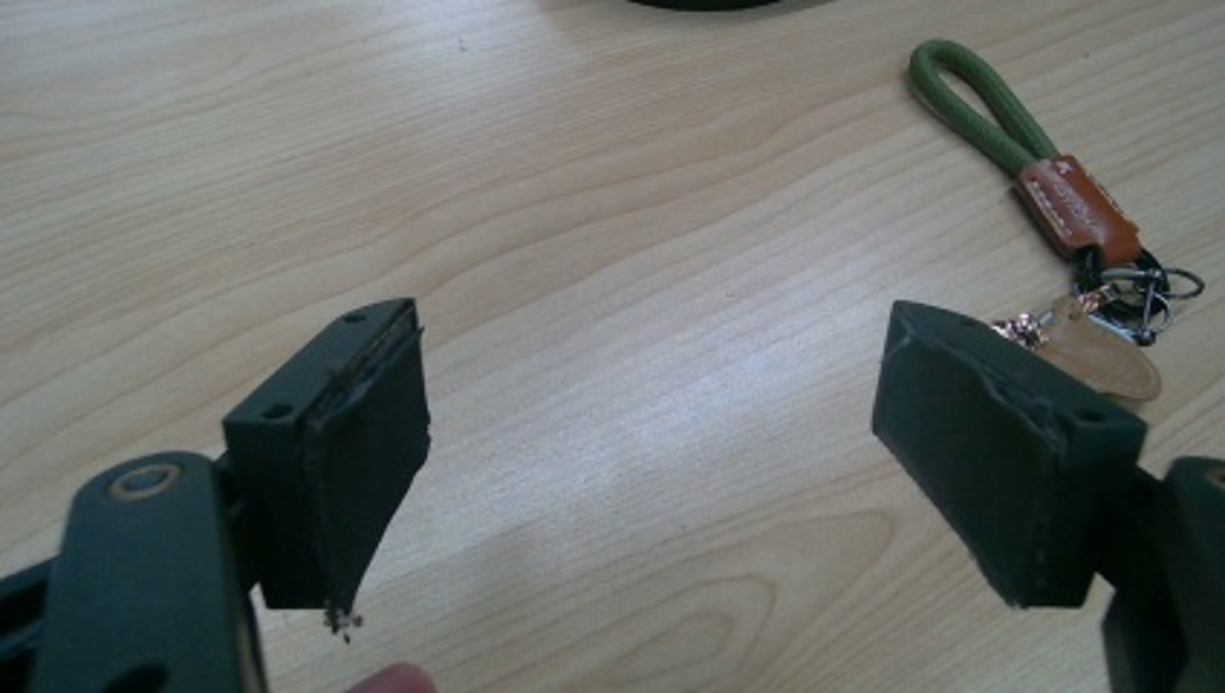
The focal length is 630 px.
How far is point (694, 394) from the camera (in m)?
0.176
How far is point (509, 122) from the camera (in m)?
0.215
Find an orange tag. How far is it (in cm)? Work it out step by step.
Position in the image: (1081, 220)
Edges: (1031, 166), (1120, 264)
Apparent size = √((1120 - 1031)² + (264 - 166)²) = 132 px
True size ≈ 4.1 cm
Distance from the camera = focal length × true size / apparent size = 630 × 4.1 / 132 = 19.6 cm
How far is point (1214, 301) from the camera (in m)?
0.196
